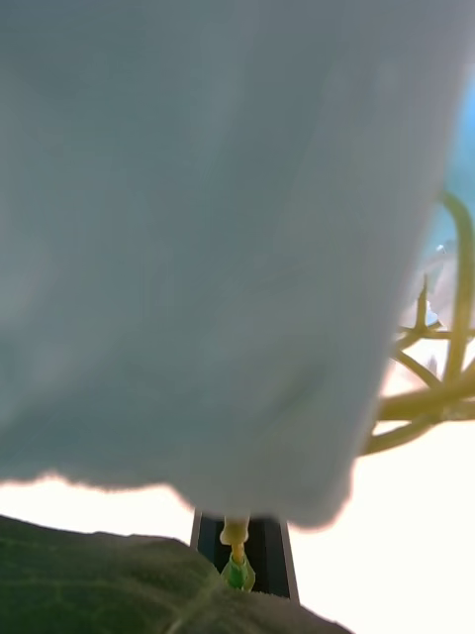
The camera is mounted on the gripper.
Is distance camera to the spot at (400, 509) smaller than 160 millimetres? No.
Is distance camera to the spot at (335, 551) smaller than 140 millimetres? No.
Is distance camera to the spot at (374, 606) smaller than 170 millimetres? No.
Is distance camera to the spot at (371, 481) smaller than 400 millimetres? Yes.
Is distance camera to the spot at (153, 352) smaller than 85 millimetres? No.
